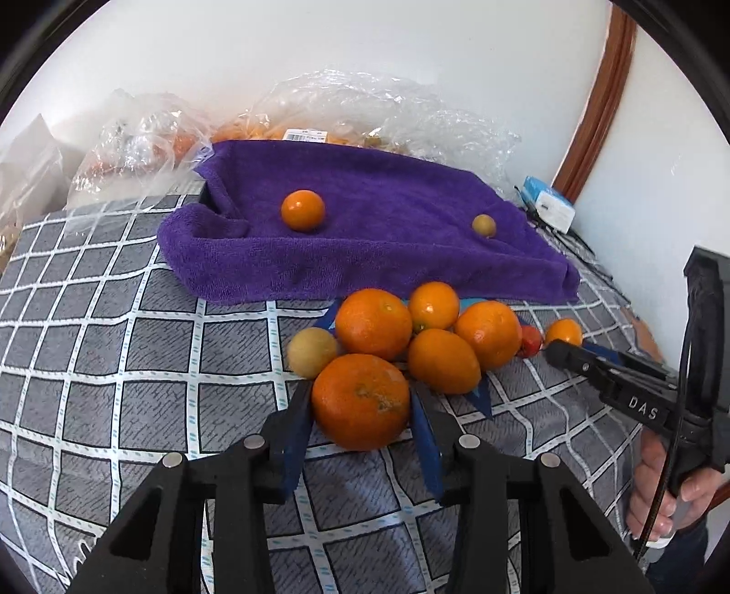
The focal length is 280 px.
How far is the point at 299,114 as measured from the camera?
12.17 inches

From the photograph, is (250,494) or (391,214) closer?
(250,494)

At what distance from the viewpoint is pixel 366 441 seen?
0.099 meters

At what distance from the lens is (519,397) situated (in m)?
0.151

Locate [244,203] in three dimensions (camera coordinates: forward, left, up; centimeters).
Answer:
(21.0, 9.9, 9.8)

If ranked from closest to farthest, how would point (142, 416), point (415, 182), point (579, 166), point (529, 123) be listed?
point (142, 416)
point (415, 182)
point (529, 123)
point (579, 166)

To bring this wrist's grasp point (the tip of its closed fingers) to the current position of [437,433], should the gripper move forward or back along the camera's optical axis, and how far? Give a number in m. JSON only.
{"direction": "back", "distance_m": 0.049}

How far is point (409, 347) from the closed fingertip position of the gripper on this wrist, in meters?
0.032

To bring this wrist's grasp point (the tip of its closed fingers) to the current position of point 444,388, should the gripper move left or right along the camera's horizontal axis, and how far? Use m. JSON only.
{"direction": "right", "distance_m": 0.042}

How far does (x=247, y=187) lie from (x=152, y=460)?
233 millimetres

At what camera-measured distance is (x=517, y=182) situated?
0.527m

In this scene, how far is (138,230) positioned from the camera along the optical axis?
0.165 meters

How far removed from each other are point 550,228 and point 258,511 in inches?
22.80

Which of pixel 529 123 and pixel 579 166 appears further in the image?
pixel 579 166

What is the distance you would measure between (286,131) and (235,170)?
13.3cm

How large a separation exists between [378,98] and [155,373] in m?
0.420

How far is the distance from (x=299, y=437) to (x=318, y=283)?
91 mm

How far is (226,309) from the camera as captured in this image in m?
0.146

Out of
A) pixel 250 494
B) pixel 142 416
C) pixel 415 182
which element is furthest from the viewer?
pixel 415 182

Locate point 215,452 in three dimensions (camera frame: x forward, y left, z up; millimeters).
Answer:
(95, 60, -55)

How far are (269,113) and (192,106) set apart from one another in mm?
152

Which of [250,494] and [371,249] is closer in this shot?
[250,494]

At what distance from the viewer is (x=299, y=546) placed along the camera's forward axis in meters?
0.078

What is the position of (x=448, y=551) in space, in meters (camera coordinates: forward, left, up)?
(0.084, -0.037, -0.098)

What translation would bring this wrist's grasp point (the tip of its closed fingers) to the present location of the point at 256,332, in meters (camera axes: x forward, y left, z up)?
(0.010, 0.055, 0.027)

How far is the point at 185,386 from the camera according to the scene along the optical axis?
109mm

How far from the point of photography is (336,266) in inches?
5.93
